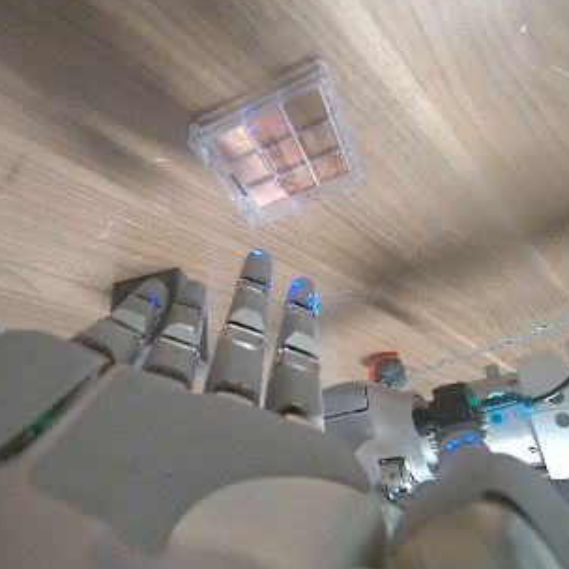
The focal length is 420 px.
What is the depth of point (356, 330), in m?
0.425
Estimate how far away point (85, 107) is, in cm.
19.2
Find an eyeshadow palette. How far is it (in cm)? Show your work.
Pixel: (272, 137)
Opposite edges: (221, 180), (340, 117)
Size in pixels = √((340 - 221)² + (180 - 117)²) = 135 px
True size ≈ 6.8 cm
Distance from the camera = focal length · true size / size in pixels = 420 · 6.8 / 135 = 21.2 cm
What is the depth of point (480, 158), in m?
0.241
